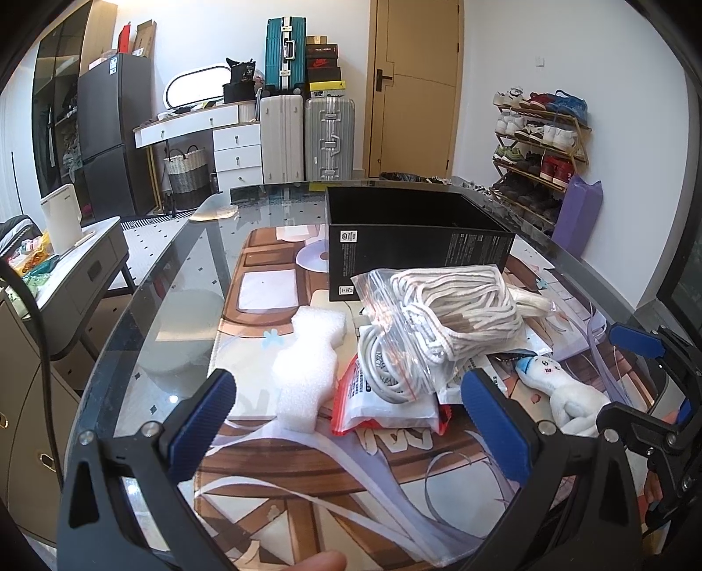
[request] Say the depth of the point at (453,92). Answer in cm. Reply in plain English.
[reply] Seen from the camera, the point at (453,92) lies at a depth of 192.7 centimetres.
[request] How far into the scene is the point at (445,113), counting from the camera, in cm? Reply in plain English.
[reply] The point at (445,113) lies at roughly 206.1 centimetres from the camera.
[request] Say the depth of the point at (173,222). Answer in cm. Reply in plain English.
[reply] From the viewpoint of this photo, the point at (173,222) is 154.0 centimetres away.
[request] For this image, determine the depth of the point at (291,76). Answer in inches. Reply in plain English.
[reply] The depth of the point at (291,76) is 53.6 inches.
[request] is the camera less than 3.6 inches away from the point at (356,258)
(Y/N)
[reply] N
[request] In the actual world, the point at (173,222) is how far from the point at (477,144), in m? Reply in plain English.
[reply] Taking depth into account, the point at (173,222) and the point at (477,144) are 2.572 metres apart.
